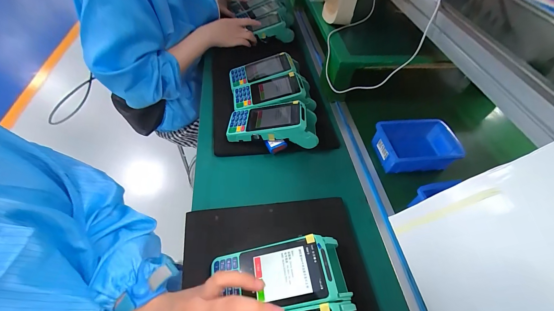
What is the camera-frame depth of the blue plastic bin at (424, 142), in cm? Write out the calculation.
Edge pixels: (374, 149), (461, 143)
True size parallel to the image plane ~ 17.1 cm
Apparent size = sqrt((461 - 374)**2 + (149 - 143)**2) = 87 px
Focal length ~ 240 px
Depth = focal length * true size / apparent size = 240 * 17.1 / 87 = 47.2 cm
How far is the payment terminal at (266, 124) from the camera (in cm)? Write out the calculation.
Edge pixels: (226, 130), (318, 138)
True size parallel to the image plane ~ 18.3 cm
Apparent size = sqrt((318 - 226)**2 + (138 - 130)**2) = 92 px
Depth = focal length * true size / apparent size = 240 * 18.3 / 92 = 47.7 cm
